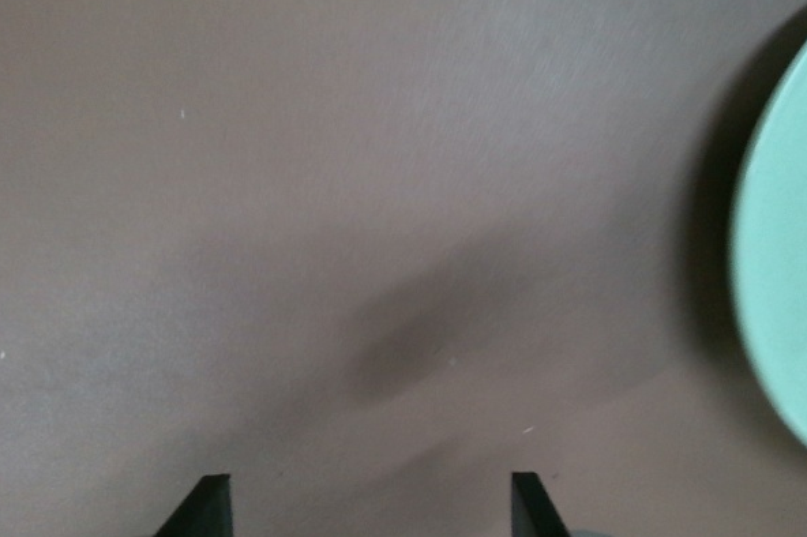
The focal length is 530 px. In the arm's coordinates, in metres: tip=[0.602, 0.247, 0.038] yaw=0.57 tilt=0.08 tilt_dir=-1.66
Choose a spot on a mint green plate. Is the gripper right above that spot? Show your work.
Mint green plate: at (798, 280)
Spot straight below the gripper: (382, 428)
Gap right in the picture ≈ 0.152 m
Gap up in the picture ≈ 0.058 m
Picture right, in the arm's axes = (cos(yaw), sin(yaw)) = (cos(0.57), sin(0.57)) = (0.842, 0.540)
Picture up, in the arm's axes = (-sin(yaw), cos(yaw)) = (-0.540, 0.842)
Move = gap right × picture right + gap up × picture up = 0.152 × (0.842, 0.540) + 0.058 × (-0.540, 0.842) = (0.097, 0.131) m
Target = tip + move = (0.602, 0.247) + (0.097, 0.131) = (0.699, 0.378) m
Distance to move = √(0.097² + 0.131²) = 0.163 m
Lined up (within 0.02 m)? 0.163 ≥ 0.02, so no
